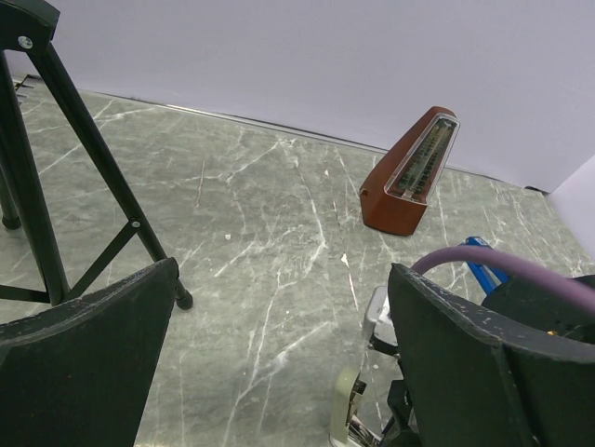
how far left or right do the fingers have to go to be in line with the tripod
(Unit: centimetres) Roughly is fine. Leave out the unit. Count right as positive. -12
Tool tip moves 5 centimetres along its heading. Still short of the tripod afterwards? Yes.
